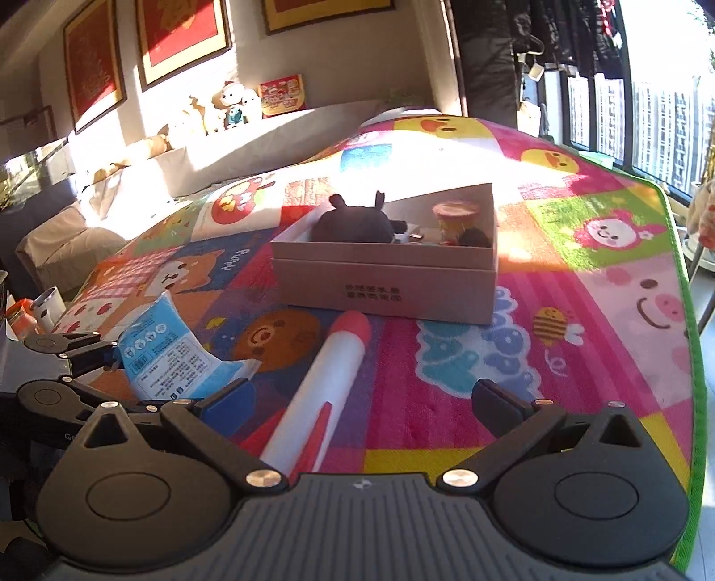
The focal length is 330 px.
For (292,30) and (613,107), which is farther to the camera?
(613,107)

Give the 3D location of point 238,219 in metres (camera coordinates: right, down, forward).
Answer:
(-0.229, -0.152, 0.577)

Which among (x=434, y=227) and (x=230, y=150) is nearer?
(x=434, y=227)

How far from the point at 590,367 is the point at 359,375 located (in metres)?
0.17

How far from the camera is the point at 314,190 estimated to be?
557 mm

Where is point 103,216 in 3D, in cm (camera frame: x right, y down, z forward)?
(-184.2, -60.1, 179.7)

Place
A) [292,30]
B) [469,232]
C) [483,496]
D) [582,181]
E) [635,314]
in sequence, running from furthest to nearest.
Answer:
[292,30] > [582,181] > [469,232] > [635,314] > [483,496]

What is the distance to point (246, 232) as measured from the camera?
56.0 centimetres

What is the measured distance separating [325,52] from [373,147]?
129.8 centimetres

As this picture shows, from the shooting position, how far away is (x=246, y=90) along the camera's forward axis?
4.946 ft

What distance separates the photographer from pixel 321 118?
1.42 m

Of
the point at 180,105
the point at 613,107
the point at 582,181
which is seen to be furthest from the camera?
the point at 613,107

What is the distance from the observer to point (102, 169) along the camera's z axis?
1.68 meters

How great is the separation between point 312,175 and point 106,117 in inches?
94.09

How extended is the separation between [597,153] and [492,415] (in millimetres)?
3156

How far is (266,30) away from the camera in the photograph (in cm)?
132.7

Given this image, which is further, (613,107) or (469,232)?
(613,107)

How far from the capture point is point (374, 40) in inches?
51.98

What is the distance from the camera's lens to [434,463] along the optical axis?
0.565ft

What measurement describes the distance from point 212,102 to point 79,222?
1.29 meters

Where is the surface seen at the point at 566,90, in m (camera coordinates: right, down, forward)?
(2.359, -2.435, 2.726)

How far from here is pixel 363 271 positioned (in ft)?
0.90

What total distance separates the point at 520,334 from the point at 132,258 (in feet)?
2.46
